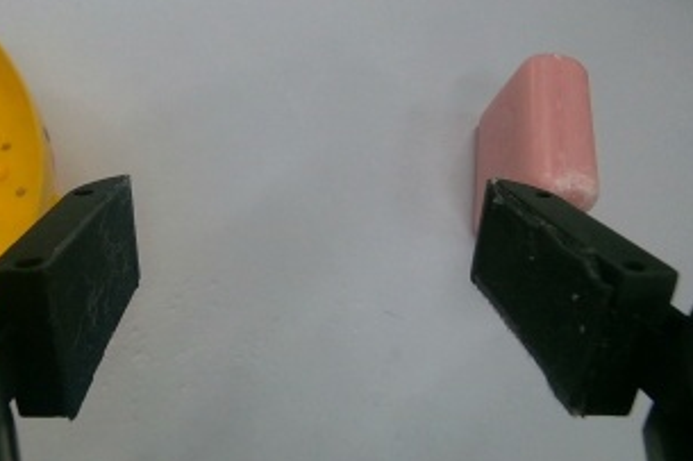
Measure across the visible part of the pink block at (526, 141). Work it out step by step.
Physical size ≈ 5.6 cm
Opposite edges: (475, 147), (593, 134)
Size in pixels = √((593 − 475)² + (147 − 134)²) = 119 px
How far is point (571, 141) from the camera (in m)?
0.19
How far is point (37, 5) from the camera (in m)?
0.27
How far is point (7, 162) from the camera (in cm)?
20.1
